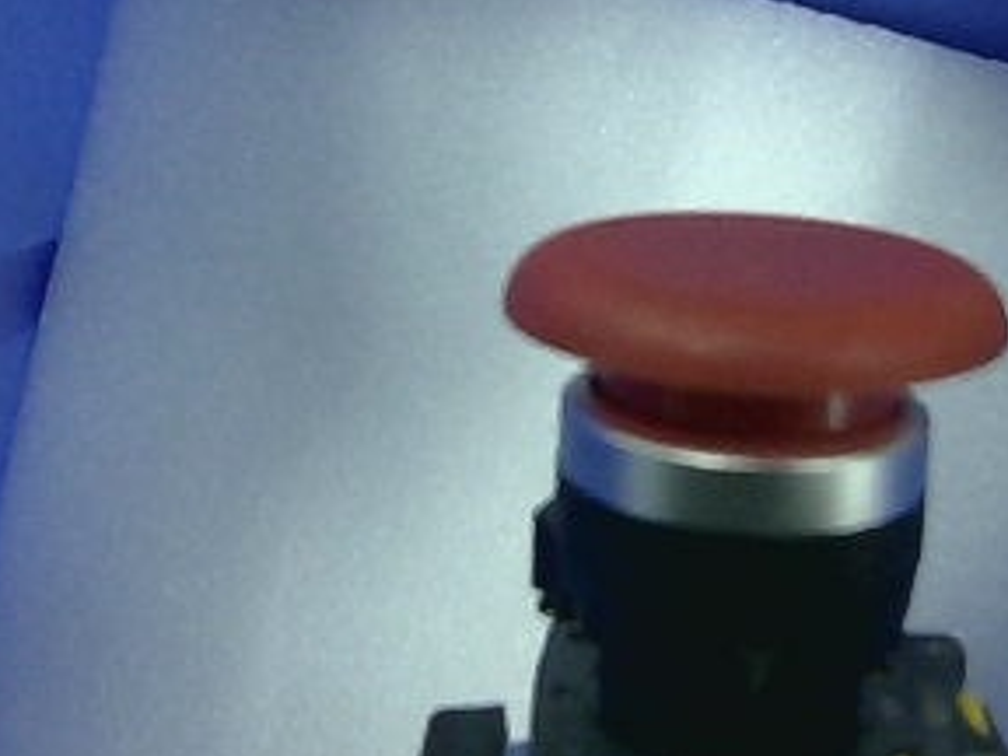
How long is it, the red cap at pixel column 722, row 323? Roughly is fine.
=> 4 cm end to end.
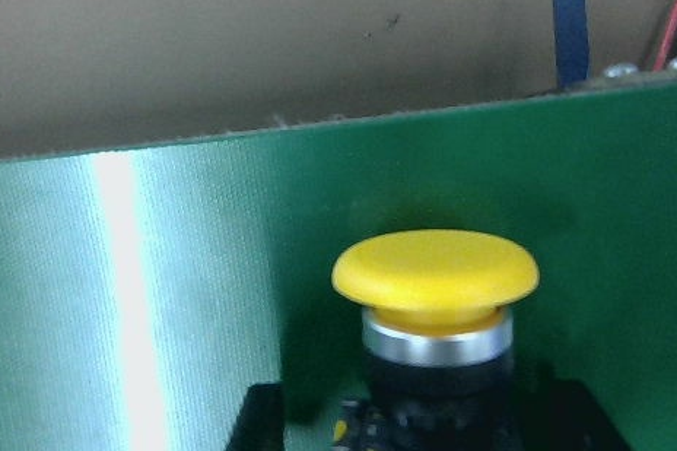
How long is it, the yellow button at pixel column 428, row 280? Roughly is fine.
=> 4 cm end to end.
